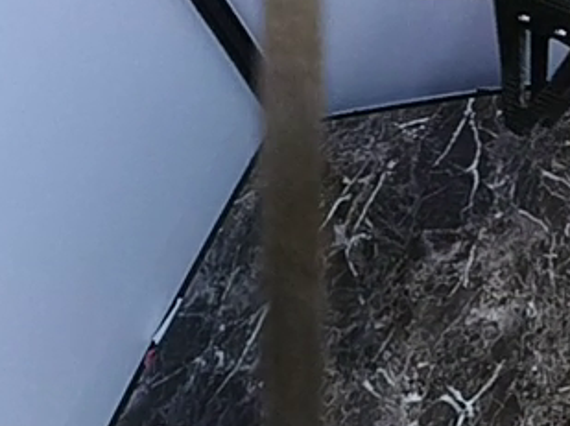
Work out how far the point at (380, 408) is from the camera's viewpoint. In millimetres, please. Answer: roughly 492 mm
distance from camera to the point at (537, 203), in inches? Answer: roughly 22.0 in
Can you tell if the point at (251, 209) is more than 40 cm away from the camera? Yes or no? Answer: yes
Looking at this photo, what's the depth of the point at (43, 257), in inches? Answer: roughly 24.8 in
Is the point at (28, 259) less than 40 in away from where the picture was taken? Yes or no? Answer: yes
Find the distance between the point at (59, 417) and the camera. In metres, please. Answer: roughly 0.618 m
